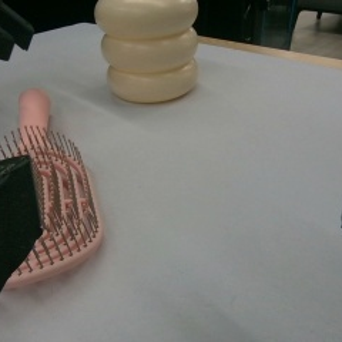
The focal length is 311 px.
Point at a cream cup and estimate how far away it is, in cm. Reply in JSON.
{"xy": [153, 49], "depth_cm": 29.1}
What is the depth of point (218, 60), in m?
0.429
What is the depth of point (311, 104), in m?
0.304
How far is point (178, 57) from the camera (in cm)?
30.4
